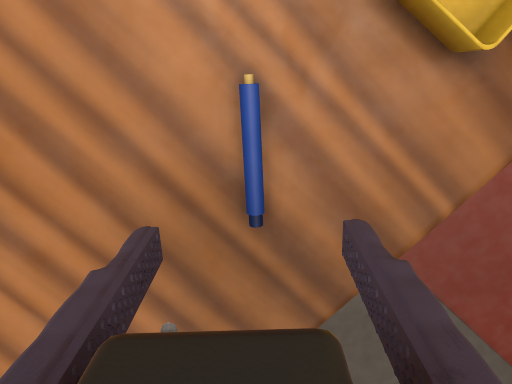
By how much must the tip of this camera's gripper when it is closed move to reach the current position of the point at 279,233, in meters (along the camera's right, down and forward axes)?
(0.024, 0.016, 0.173)

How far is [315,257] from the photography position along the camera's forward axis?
0.348 m

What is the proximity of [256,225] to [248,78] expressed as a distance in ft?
0.400

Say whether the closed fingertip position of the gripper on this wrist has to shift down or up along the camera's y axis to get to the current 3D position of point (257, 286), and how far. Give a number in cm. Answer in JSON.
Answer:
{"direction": "down", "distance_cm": 6.9}

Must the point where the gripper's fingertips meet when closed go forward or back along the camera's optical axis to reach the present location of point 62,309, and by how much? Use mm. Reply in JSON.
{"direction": "back", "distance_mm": 59}

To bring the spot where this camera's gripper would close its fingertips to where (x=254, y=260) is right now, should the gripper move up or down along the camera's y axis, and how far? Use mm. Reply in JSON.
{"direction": "down", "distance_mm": 43}

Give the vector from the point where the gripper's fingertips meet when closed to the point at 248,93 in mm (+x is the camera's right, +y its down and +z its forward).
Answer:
(-4, -97, 119)

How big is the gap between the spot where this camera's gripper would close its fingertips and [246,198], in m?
0.152

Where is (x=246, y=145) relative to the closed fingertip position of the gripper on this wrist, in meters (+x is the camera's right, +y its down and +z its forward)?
(-0.006, -0.059, 0.133)

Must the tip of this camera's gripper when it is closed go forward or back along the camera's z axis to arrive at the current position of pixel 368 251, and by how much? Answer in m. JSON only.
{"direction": "back", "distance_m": 0.033}

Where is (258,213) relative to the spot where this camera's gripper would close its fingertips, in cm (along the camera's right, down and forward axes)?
(0.4, -0.3, 15.0)

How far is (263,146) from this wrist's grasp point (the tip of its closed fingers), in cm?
16.0

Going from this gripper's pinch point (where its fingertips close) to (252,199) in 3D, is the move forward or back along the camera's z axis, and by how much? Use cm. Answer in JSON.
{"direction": "forward", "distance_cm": 14.6}

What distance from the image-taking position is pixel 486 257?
119.4 centimetres

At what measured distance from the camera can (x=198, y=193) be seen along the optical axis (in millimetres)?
329

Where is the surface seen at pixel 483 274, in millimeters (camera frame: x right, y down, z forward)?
(741, 269, 1213)

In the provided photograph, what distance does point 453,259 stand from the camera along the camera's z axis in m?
1.196

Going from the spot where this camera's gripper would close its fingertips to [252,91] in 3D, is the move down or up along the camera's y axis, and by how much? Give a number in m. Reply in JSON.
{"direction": "up", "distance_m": 0.099}
